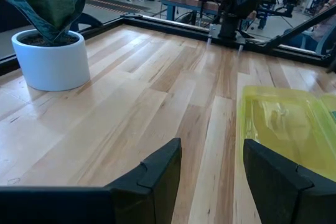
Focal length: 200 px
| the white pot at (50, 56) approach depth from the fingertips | 21.0 cm |
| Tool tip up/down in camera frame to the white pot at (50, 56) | up |
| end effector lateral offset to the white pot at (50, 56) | 22.9 cm to the left |
